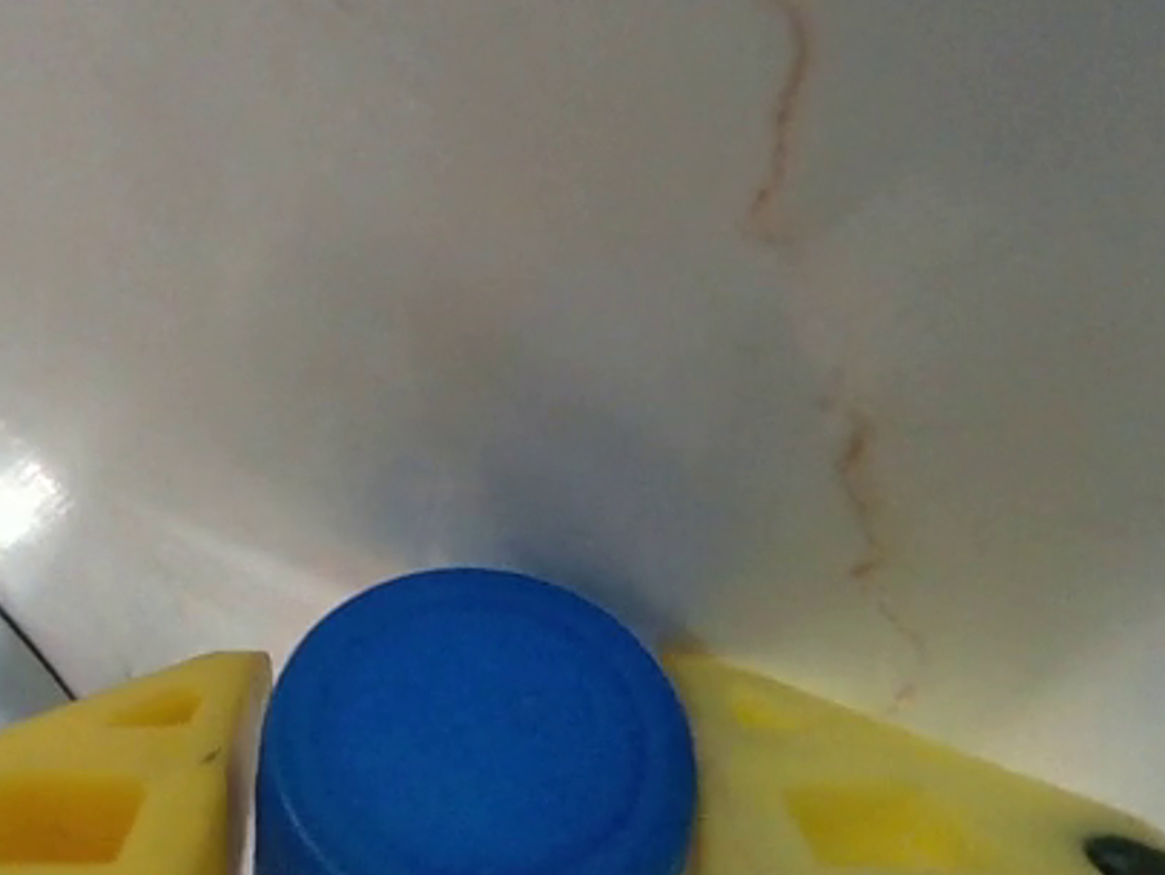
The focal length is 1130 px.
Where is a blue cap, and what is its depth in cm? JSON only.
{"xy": [474, 753], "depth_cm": 7.4}
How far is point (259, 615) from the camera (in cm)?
11.9
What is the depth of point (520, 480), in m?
0.080
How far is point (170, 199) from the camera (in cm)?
7.7
